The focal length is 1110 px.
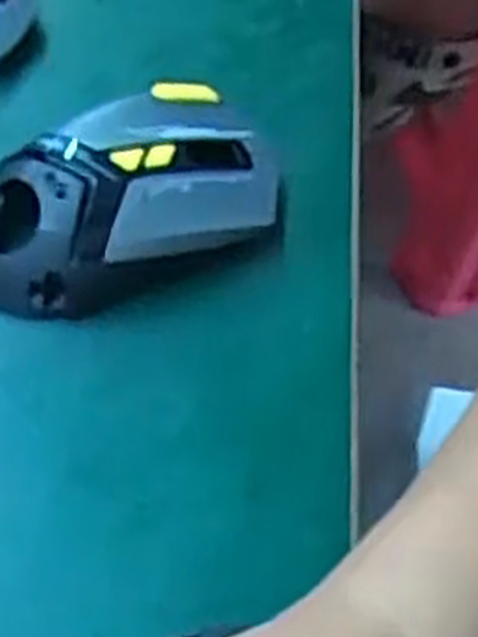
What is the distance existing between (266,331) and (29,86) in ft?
0.452

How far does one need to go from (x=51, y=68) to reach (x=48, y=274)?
10.5 cm

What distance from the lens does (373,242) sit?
1155 millimetres

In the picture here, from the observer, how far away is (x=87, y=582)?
0.353 m

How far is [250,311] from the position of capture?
0.399m

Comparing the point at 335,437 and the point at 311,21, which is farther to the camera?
the point at 311,21

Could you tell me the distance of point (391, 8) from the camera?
0.999 meters

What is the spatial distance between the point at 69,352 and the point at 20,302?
25 mm

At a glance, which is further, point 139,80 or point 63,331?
point 139,80

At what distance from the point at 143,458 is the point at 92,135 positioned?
0.113 meters

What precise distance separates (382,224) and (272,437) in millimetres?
778

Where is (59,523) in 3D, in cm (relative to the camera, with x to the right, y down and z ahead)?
(-5.9, 6.8, 36.2)

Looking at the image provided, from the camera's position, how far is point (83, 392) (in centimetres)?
38.3

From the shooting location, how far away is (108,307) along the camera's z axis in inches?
15.34

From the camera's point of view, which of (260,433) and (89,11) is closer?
(260,433)

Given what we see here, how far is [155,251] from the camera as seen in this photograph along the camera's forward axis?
1.257 feet

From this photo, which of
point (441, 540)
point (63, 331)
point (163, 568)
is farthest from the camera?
point (63, 331)

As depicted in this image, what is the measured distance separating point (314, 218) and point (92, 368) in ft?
0.327

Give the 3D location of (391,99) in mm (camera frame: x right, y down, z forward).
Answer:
(143, -205, 1072)

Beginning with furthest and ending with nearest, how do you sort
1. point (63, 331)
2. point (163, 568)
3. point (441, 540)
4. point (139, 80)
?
point (139, 80) → point (63, 331) → point (163, 568) → point (441, 540)

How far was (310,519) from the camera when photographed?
14.62 inches

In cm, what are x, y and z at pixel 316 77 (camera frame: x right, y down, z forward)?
(3.0, -9.3, 44.1)

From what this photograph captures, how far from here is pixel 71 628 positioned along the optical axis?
13.55 inches
